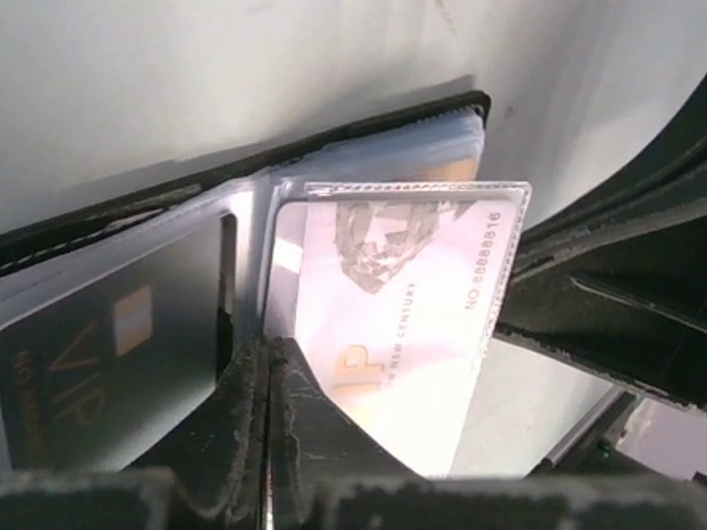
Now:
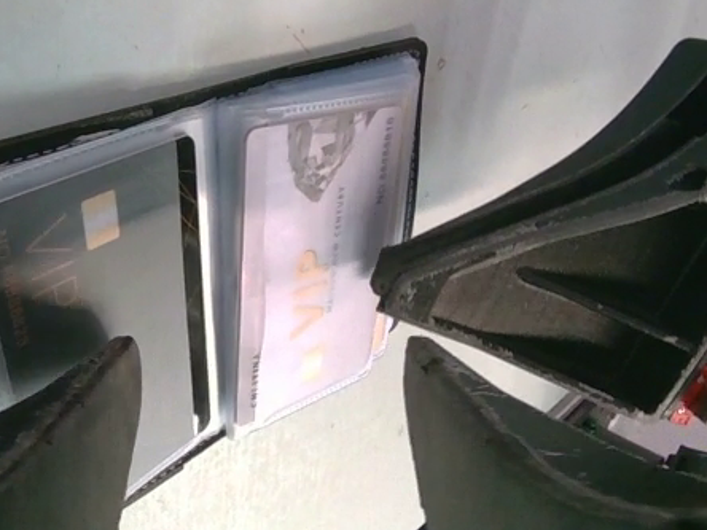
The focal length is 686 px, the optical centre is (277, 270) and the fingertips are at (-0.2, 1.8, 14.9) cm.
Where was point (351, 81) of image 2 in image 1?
[415, 144]
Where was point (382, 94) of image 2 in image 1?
[452, 158]
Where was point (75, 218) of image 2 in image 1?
[105, 323]
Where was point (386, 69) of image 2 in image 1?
[450, 128]
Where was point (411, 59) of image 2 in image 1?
[476, 117]
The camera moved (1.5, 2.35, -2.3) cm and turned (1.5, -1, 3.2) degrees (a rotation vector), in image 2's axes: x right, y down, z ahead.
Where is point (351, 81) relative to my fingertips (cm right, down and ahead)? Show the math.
Same point in image 1: (415, 144)
Lens distortion: small
Without the rotation = (415, 144) rotated by (-1.5, 1, -3.2) degrees = (420, 154)
Shift in y = 154 - 81 = 73 px
Pixels from centre = 154 - 270 = -116 px
Depth = (focal length * move down - pixels from centre * move ahead) / shift = (686 * 2.35 - (-116) * (-2.3)) / 73 = (1612.1 - 266.8) / 73 = 1345.3 / 73 = 18.4 cm
Right of the camera = (x - centre x) * depth / focal length = (351 - 277) * 18.4 / 686 = 2.0 cm
Down from the camera = (y - centre y) * depth / focal length = (81 - 270) * 18.4 / 686 = -5.1 cm
Offset = (right, down, depth) - fingertips = (2.0, -5.1, 18.4) - (-0.2, 1.8, 14.9) = (2.2, -6.9, 3.5) cm
Between the fingers? no
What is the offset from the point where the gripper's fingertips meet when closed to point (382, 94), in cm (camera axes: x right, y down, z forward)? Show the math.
Same point in image 1: (452, 158)
Lens distortion: small
Without the rotation = (452, 158) rotated by (-1.5, 1, -3.2) degrees = (458, 166)
Shift in x = 458 - 382 = 76 px
Pixels from centre = 458 - 277 = 181 px
Depth = (focal length * move right - pixels from centre * move ahead) / shift = (686 * 1.5 - 181 * (-2.3)) / 76 = (1029 - (-416.3)) / 76 = 1445.3 / 76 = 19.0 cm
Right of the camera = (x - centre x) * depth / focal length = (382 - 277) * 19.0 / 686 = 2.9 cm
Down from the camera = (y - centre y) * depth / focal length = (94 - 270) * 19.0 / 686 = -4.9 cm
Offset = (right, down, depth) - fingertips = (2.9, -4.9, 19.0) - (-0.2, 1.8, 14.9) = (3.1, -6.7, 4.1) cm
Between the fingers? no
